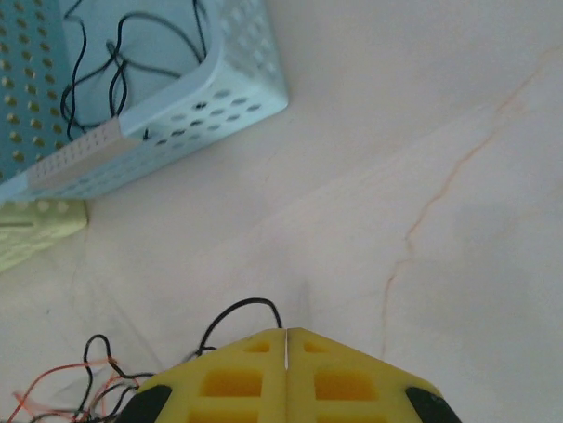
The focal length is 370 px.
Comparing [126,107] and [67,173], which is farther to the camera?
[126,107]

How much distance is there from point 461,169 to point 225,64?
0.399 ft

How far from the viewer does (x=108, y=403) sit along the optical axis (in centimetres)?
29.2

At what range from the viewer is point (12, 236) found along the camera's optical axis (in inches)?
10.38

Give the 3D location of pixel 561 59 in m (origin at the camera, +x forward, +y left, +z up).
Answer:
(0.160, -0.124, 0.067)

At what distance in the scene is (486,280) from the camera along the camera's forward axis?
171 millimetres

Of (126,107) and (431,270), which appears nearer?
(431,270)

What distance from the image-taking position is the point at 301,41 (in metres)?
0.221

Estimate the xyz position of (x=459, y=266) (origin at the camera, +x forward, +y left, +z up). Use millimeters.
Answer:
(176, -87, -27)

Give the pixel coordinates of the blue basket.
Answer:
(174,133)

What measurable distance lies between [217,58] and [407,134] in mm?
103

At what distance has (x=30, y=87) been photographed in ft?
0.947

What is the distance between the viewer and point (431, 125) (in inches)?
7.28

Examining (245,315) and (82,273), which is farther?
(82,273)

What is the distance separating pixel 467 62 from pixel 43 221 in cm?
29.8

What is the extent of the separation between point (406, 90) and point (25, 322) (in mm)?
392

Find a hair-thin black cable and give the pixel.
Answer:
(239,304)

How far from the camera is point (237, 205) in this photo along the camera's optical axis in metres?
0.239

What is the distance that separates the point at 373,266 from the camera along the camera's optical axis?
0.644 feet
